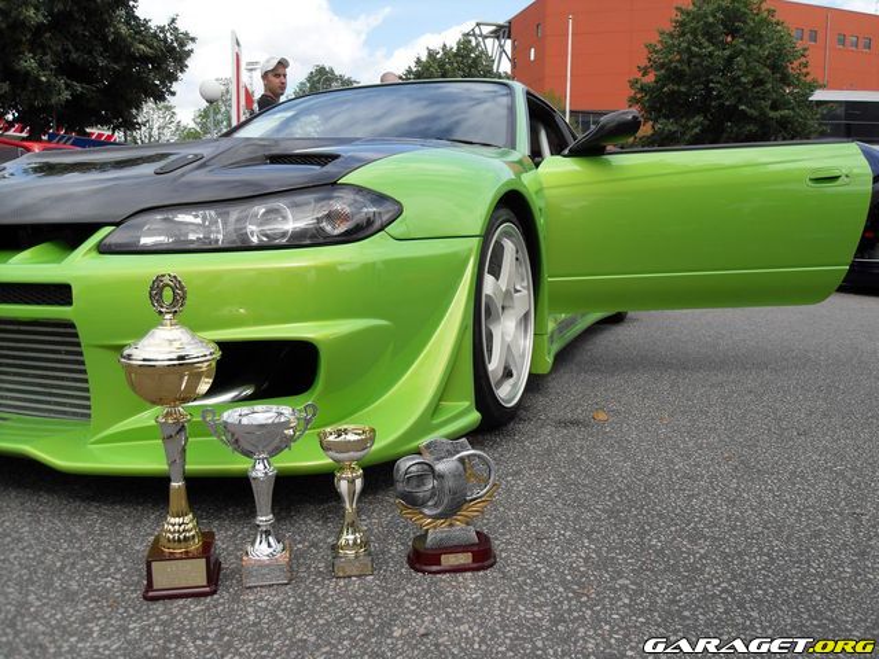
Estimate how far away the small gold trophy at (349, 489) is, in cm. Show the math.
Opposite edges: (346, 425), (346, 577)
Real span ≈ 23.1 cm
Span in pixels = 577 - 425 = 152 px
Focal length ≈ 710 px
Distance from the camera = focal length * real span / span in pixels = 710 * 23.1 / 152 = 107.9 cm
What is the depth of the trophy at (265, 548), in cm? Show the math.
Opposite edges: (258, 404), (275, 585)
Real span ≈ 26.7 cm
Span in pixels = sqrt((275 - 258)^2 + (585 - 404)^2) = 182 px
Distance from the camera = focal length * real span / span in pixels = 710 * 26.7 / 182 = 104.2 cm
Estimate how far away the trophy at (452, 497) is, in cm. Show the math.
Opposite edges: (442, 438), (442, 574)
Real span ≈ 21.2 cm
Span in pixels = 574 - 438 = 136 px
Distance from the camera = focal length * real span / span in pixels = 710 * 21.2 / 136 = 110.7 cm
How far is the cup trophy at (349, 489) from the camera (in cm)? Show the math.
Opposite edges: (346, 425), (346, 577)
Real span ≈ 23.0 cm
Span in pixels = 577 - 425 = 152 px
Distance from the camera = focal length * real span / span in pixels = 710 * 23.0 / 152 = 107.4 cm
